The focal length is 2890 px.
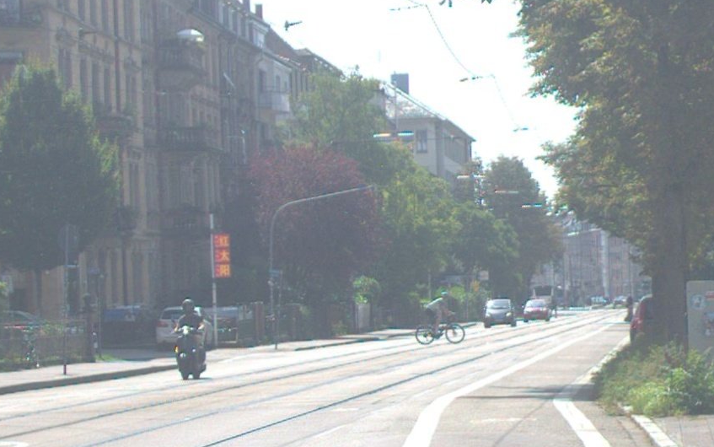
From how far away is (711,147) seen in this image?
40.1m

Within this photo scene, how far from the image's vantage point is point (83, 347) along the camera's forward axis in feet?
246

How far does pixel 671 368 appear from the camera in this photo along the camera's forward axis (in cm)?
3761

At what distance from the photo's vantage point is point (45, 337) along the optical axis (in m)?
71.2

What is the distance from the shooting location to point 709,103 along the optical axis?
131ft

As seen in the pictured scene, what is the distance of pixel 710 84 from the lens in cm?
3999

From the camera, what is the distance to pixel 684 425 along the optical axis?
30.0 metres
